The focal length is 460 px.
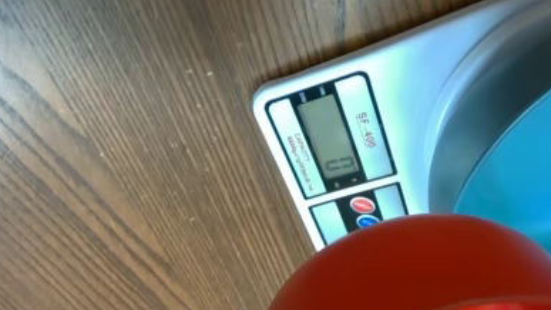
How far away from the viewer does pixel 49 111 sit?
25.5 cm

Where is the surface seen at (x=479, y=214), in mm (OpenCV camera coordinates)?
(115, 34, 260)

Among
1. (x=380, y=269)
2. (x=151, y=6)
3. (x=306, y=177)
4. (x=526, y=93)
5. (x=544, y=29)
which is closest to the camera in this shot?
(x=380, y=269)

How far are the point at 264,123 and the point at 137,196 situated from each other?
0.318 ft

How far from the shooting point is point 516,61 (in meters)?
0.192

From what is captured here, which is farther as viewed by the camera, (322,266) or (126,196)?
(126,196)

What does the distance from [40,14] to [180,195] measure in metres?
0.124

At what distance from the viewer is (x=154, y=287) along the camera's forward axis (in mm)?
325

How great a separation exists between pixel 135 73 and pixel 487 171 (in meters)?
0.196

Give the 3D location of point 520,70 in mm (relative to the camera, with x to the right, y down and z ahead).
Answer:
(97, -34, 184)

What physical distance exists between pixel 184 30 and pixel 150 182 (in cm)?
9.6

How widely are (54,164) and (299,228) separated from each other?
15.7 cm

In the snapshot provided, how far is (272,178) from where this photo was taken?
0.288m

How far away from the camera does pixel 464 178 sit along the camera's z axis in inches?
6.90

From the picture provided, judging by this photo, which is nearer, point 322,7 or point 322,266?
point 322,266

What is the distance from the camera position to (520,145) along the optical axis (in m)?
0.244

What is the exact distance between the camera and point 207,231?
30.4 cm

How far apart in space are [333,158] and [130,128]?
0.117 meters

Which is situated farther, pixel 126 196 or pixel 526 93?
pixel 126 196

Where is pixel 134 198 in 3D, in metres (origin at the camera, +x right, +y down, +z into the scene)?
(-0.087, 0.027, 0.287)

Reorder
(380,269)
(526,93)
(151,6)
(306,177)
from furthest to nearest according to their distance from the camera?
(306,177), (151,6), (526,93), (380,269)

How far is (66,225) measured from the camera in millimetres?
293

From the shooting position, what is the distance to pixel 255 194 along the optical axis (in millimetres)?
292
